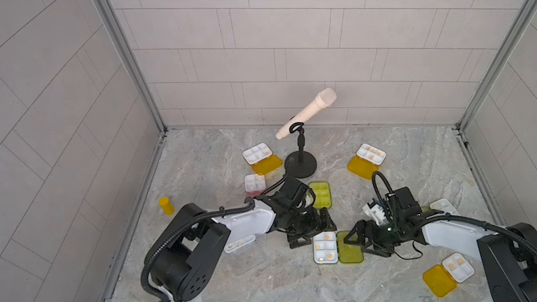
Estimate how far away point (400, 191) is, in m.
0.777
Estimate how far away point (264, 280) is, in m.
0.856
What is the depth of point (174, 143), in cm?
115.7
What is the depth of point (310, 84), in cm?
109.7
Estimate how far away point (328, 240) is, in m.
0.927
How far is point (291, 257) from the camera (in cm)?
89.7
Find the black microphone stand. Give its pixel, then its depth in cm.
(301, 164), 109.9 cm
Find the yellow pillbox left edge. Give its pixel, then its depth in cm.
(169, 205), 98.7 cm
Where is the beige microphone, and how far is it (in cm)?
(328, 97), 87.3 cm
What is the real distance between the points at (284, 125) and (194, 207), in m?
0.484
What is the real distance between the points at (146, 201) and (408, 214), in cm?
79.3
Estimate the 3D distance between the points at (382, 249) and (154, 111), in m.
0.927
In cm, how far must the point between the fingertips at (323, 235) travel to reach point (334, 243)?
4.5
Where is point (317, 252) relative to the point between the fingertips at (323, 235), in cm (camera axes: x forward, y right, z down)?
0.2, -1.8, 4.8
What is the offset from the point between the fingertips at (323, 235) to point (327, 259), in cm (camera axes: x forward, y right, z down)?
-0.6, 0.9, 6.5
